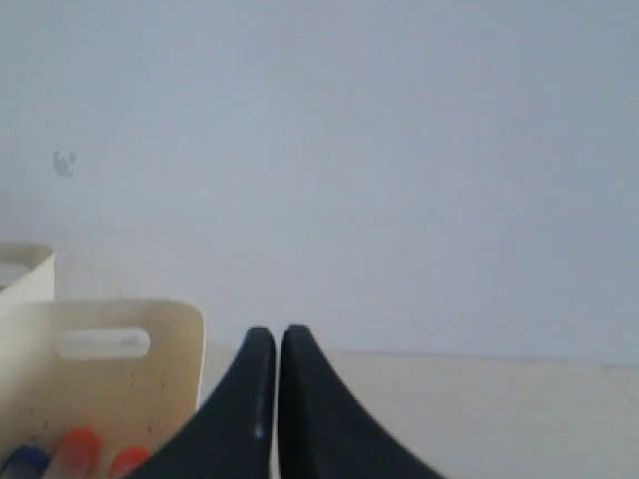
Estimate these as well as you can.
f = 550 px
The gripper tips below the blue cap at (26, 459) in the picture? No.
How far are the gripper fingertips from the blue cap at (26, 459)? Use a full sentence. From the fingertips, the distance to the blue cap at (26, 459) comes to 43.3 cm.
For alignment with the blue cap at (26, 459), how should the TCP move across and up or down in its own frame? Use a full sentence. The alignment correction needed for the blue cap at (26, 459) in the tool frame is 20.9 cm left and 27.6 cm down.
